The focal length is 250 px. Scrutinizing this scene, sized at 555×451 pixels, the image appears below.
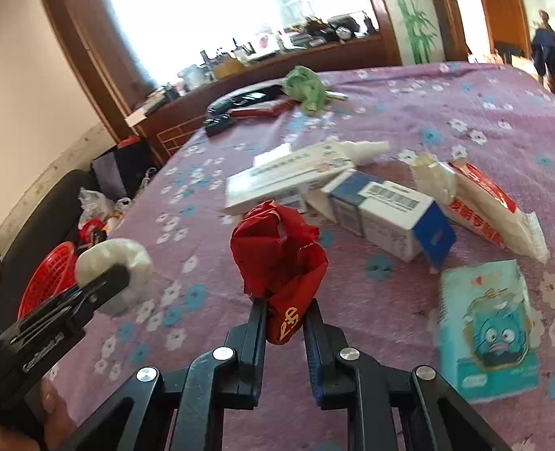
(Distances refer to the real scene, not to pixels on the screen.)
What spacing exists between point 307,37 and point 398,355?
2.985 ft

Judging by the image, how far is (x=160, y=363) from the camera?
6.39 inches

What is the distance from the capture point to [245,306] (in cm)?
17.6

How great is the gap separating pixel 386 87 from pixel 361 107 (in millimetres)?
119

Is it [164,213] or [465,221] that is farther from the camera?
[164,213]

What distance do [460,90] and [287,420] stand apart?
1.748 ft

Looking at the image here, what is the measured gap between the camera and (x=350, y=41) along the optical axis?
598 millimetres

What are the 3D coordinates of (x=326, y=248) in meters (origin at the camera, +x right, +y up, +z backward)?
(0.037, -0.017, -0.188)

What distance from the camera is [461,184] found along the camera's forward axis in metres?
0.134

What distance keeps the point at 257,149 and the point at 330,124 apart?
117mm

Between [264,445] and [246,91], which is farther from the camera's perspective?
[246,91]

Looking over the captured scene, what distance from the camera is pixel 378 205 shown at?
0.152 m

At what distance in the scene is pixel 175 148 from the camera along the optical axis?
3.817 ft

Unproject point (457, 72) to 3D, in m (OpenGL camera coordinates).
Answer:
(0.401, 0.356, -0.378)

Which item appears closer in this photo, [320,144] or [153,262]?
[320,144]

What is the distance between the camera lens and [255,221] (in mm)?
122

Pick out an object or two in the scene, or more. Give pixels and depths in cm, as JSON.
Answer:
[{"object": "white wad", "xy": [114, 249], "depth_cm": 16.6}, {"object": "crumpled red wrapper", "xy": [278, 252], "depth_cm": 11.7}, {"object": "teal tissue pack", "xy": [488, 321], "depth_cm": 8.6}]

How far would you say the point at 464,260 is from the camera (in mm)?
134
